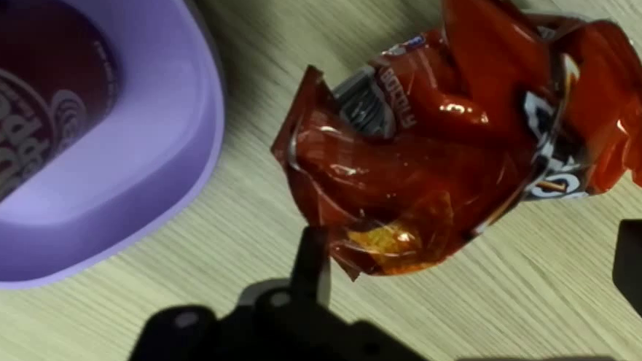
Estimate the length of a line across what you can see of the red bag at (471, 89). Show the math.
Actual size ≈ 11.0 cm
Opposite edges: (277, 159), (625, 35)
Apparent size = √((625 − 277)² + (159 − 35)²) = 369 px
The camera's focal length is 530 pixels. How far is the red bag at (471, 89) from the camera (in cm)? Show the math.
Distance = focal length × actual size / apparent size = 530 × 11.0 / 369 = 15.8 cm
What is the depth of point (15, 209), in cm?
25.2
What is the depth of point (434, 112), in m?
0.177
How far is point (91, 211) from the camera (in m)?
0.248
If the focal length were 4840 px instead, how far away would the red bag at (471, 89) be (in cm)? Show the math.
Distance = focal length × actual size / apparent size = 4840 × 11.0 / 369 = 144.3 cm
